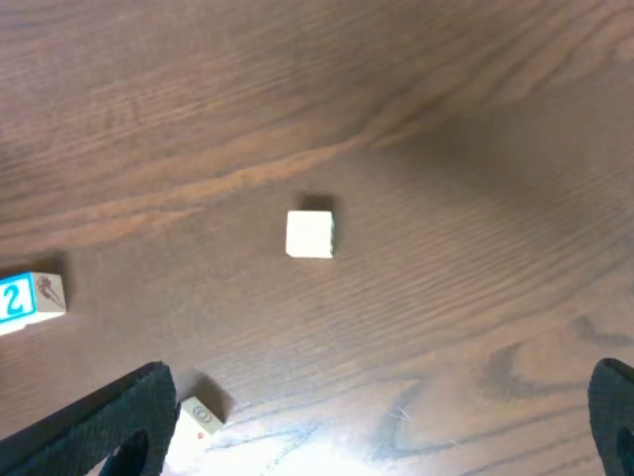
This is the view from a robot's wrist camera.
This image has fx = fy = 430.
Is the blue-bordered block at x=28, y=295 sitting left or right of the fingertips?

Left

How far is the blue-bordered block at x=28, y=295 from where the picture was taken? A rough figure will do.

11 inches

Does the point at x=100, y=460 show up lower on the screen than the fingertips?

Yes

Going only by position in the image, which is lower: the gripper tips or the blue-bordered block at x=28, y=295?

The gripper tips

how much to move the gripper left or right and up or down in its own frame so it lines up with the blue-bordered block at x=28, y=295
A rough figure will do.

Left: 9 inches; down: 3 inches

